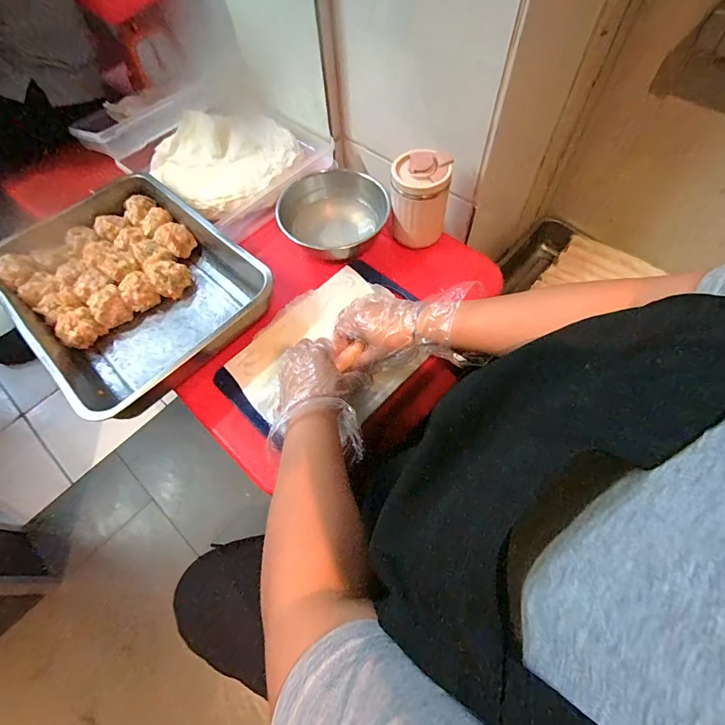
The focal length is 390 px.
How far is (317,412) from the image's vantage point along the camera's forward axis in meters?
0.382

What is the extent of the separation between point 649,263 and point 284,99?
0.782 metres

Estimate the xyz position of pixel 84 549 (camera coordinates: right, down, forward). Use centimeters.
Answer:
(-69.8, 46.9, 98.2)

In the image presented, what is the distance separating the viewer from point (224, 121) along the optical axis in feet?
2.407

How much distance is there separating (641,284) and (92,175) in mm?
1062

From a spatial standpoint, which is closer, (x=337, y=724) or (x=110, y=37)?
(x=337, y=724)

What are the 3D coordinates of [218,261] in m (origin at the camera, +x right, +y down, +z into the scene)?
(-0.234, -0.163, 0.634)

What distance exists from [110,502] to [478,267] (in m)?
1.079

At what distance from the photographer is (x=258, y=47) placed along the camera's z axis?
70.2 cm

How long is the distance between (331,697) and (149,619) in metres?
1.017

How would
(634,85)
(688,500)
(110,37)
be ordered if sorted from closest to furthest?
(688,500)
(634,85)
(110,37)

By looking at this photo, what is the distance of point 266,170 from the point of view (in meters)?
0.689

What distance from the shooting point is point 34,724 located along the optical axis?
2.689ft

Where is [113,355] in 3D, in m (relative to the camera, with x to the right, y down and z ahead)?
(-0.359, -0.011, 0.564)

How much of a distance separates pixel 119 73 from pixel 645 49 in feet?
3.600

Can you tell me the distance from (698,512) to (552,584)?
58mm

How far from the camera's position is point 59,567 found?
3.127ft

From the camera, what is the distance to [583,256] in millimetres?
788

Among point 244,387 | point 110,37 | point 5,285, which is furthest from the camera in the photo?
point 110,37

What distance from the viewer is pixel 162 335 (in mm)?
579

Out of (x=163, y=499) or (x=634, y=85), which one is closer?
(x=634, y=85)

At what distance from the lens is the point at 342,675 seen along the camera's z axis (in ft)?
0.548

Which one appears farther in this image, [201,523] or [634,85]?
[201,523]
